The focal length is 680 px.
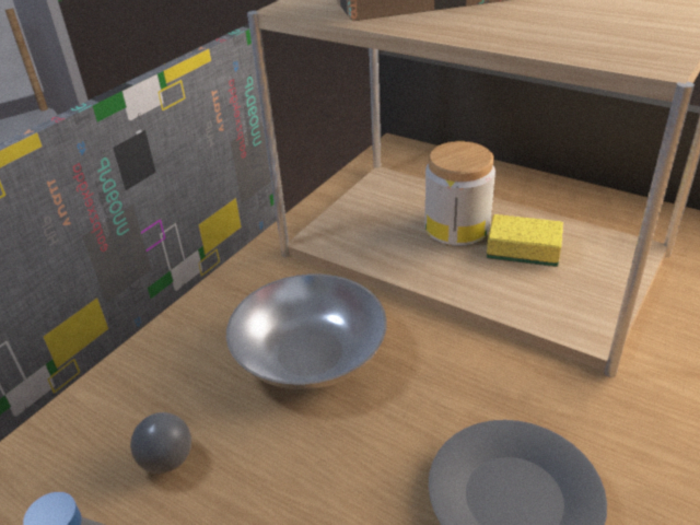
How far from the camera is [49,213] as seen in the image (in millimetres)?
997

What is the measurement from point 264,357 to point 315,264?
18.1 centimetres

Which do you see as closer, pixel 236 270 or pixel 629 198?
pixel 236 270

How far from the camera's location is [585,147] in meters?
1.004

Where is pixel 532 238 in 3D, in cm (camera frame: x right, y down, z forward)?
(22.5, -2.9, 84.7)

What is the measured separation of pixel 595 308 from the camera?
0.788 meters

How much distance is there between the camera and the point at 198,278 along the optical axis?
52.18 inches

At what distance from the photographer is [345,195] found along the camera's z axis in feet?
3.316

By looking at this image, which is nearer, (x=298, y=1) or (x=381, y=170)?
(x=298, y=1)

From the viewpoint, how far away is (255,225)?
4.689ft

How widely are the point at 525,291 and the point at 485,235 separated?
11.0 centimetres

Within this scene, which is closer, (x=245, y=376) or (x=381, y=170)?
(x=245, y=376)

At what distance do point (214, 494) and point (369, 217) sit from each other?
456 mm

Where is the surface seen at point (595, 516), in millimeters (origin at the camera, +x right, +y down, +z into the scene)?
(209, 216, 583)

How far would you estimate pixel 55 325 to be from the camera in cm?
106.7

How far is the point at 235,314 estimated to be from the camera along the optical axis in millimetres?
767

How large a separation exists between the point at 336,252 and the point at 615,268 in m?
0.349
